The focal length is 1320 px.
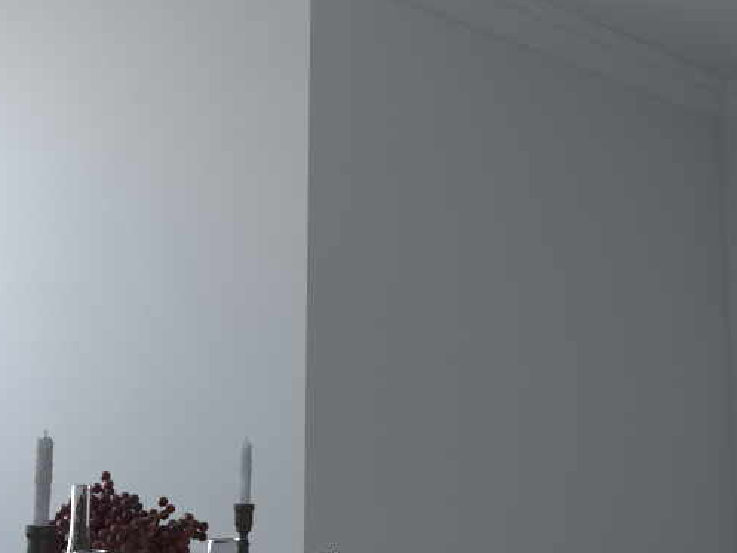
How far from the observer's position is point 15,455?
474cm

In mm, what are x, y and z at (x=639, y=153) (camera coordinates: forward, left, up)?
(6976, -1437, 654)

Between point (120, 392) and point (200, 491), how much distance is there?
1.53ft

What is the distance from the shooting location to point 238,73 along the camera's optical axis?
5.07 m

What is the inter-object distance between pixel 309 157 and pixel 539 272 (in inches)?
61.7

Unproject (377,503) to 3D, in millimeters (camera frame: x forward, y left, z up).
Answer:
(5206, -34, -887)

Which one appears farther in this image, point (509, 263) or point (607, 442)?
point (607, 442)

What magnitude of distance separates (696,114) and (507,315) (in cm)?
225

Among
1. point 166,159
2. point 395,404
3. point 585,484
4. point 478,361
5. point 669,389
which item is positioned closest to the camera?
point 166,159

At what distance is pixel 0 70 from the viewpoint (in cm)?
491

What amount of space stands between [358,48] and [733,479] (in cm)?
357

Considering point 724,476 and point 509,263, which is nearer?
point 509,263

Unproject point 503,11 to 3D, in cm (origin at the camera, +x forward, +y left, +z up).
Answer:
(602, -62, 122)

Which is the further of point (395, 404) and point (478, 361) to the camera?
point (478, 361)

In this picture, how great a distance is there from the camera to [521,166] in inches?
242

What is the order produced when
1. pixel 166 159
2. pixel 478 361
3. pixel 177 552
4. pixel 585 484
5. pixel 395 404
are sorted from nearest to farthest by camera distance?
pixel 177 552
pixel 166 159
pixel 395 404
pixel 478 361
pixel 585 484

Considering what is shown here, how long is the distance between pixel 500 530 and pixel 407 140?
174 centimetres

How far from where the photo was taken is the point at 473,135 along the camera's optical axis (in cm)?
589

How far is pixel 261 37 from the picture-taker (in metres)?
5.10

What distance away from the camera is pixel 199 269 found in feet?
16.2

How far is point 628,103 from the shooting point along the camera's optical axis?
22.7 ft

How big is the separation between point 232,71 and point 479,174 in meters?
1.37

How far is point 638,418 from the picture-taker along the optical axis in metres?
6.72
